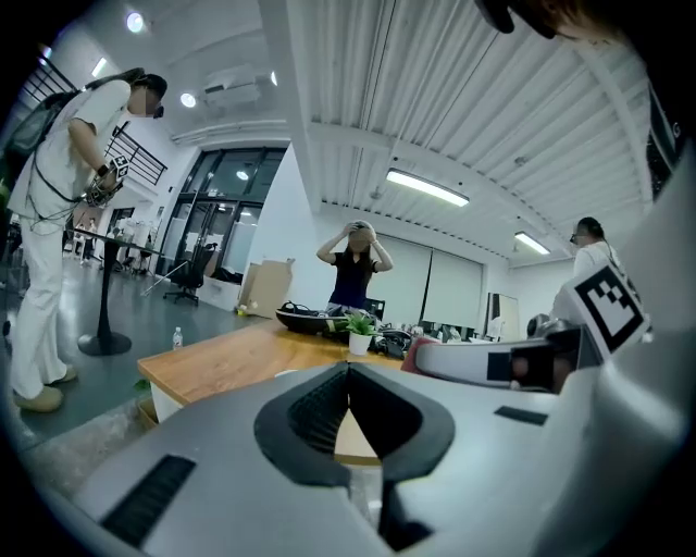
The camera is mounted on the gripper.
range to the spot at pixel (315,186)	100 in
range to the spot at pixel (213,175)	131 in
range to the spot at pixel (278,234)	128 in
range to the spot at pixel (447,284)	143 in
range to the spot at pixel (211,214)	128 in
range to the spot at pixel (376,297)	138 in
